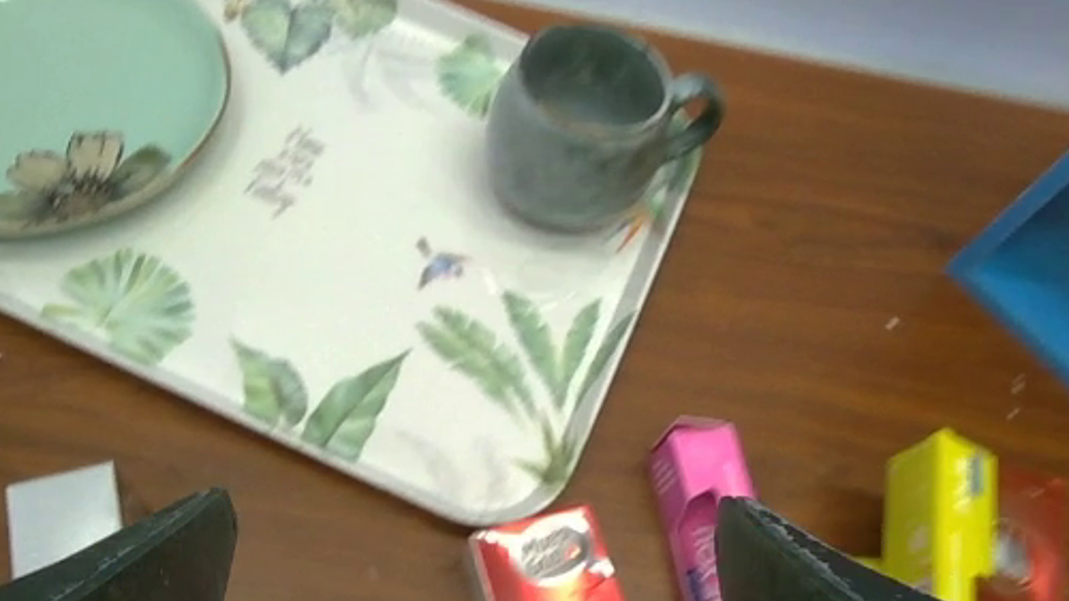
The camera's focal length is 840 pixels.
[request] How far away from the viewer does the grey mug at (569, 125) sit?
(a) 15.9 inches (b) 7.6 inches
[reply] a
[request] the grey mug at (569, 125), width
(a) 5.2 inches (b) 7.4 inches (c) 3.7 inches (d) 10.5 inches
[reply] c
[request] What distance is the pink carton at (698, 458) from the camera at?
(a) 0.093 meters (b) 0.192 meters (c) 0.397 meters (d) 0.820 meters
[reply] c
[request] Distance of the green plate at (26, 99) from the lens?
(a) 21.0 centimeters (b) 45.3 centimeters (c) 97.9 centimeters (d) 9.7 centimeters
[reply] b
